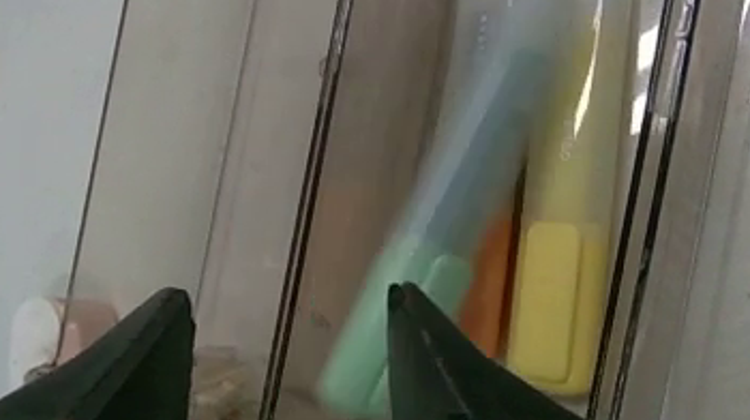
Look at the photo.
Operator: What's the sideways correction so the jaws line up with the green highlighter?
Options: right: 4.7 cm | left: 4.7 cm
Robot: right: 4.7 cm
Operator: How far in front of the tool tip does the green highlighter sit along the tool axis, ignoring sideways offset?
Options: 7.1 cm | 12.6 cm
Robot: 7.1 cm
